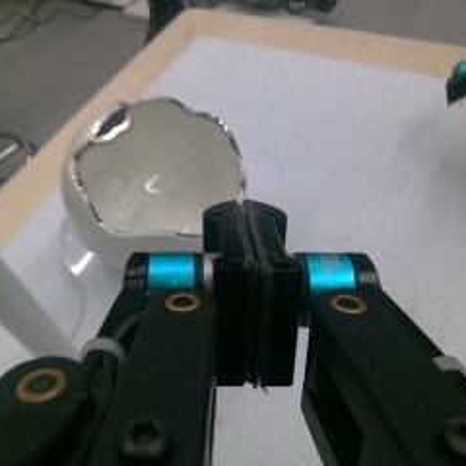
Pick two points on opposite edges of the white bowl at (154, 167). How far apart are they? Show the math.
Physical size ≈ 13.3 cm
Edge pixels: (65, 199), (240, 156)
Apparent size = sqrt((240 - 65)^2 + (199 - 156)^2) = 180 px
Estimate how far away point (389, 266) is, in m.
0.339
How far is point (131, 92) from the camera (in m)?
0.544
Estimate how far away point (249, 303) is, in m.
0.086
